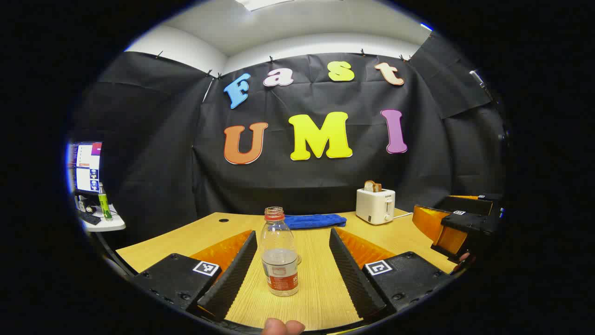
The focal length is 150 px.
Input: i need the depth for the spot at [333, 275]
(in mm) Digits only.
Output: 247
Input: Ranking the white toaster at [375, 204] and the folded blue towel at [315, 220] by distance from the camera, which comes out farther?
Output: folded blue towel
Input: Depth reading at the spot at [270, 177]? (in mm) Digits only.
Output: 757
